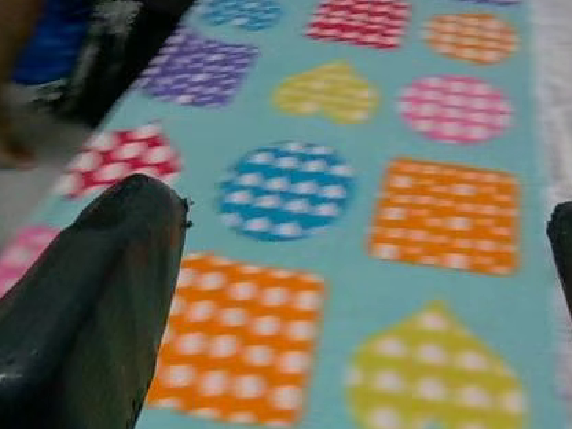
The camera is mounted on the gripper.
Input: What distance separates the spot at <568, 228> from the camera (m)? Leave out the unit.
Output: 0.095
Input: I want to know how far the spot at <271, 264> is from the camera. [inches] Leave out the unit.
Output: 19.7
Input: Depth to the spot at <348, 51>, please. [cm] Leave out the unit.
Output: 72.9
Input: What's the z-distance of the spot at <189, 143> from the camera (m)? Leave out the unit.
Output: 0.615
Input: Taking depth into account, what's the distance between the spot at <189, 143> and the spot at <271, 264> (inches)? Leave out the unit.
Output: 7.5
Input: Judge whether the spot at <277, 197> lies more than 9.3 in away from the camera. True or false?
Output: True
